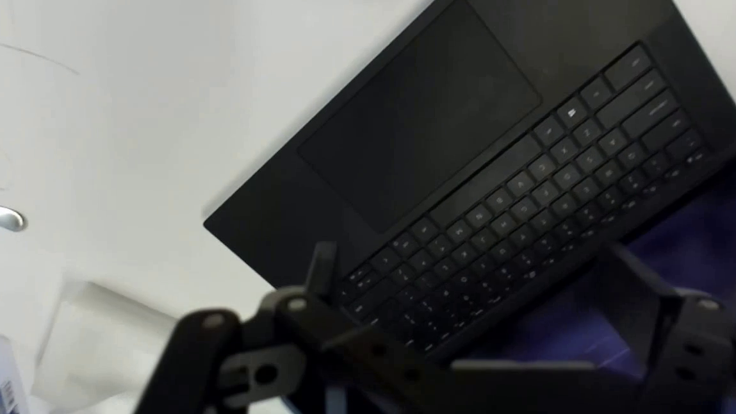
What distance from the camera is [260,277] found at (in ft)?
1.286

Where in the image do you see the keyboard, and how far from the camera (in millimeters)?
(527, 200), 351 millimeters

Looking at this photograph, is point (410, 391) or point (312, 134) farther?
point (312, 134)

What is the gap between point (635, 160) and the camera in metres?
0.337

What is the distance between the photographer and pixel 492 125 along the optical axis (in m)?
0.329

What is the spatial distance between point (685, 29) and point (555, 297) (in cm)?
20.8

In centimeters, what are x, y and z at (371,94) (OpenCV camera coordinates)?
(0.2, -7.7, 32.2)

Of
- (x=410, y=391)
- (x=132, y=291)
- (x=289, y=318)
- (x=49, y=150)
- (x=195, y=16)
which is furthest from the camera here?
(x=132, y=291)

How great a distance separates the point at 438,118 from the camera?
0.328 metres

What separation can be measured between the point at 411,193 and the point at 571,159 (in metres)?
0.118

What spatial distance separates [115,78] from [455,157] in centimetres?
24.2

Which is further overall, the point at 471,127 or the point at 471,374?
the point at 471,127

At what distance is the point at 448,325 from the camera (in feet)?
1.304

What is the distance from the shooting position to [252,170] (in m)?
0.351

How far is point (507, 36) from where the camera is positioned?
30.5cm

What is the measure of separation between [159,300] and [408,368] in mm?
370

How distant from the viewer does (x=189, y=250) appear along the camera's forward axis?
383mm

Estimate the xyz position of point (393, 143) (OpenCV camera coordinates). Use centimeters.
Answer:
(1.8, -4.6, 33.6)
